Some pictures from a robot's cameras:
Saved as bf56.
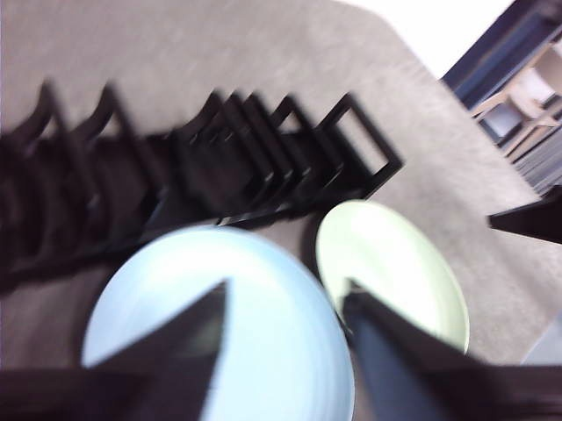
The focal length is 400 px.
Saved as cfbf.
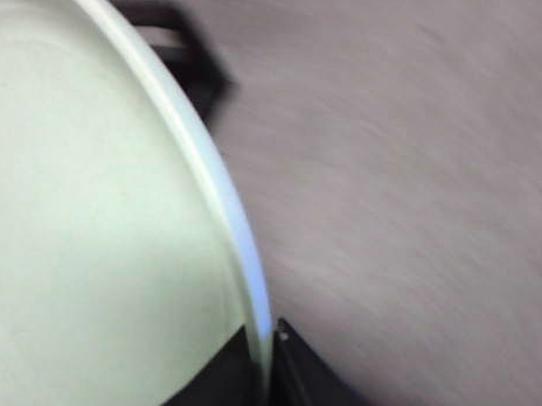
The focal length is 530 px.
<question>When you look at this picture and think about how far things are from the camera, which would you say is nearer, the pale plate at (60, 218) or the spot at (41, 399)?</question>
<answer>The pale plate at (60, 218).</answer>
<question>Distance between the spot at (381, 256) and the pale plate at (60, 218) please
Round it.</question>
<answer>Approx. 18 centimetres.</answer>
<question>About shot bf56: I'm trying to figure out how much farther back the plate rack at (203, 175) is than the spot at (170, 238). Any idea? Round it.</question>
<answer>Approx. 6 centimetres.</answer>
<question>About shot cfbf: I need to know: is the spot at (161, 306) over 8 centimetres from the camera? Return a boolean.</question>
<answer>True</answer>
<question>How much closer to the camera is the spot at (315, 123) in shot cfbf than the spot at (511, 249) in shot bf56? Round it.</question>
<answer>31 centimetres.</answer>
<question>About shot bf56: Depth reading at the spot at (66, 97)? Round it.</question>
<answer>Approx. 38 centimetres.</answer>
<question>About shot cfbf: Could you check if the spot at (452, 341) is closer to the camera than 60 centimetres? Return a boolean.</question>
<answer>True</answer>
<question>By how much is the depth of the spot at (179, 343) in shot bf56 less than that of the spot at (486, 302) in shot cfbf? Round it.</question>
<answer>17 centimetres.</answer>
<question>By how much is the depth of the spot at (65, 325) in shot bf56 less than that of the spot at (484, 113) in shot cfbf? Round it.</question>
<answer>4 centimetres.</answer>
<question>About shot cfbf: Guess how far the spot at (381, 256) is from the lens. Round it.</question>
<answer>Approx. 30 centimetres.</answer>
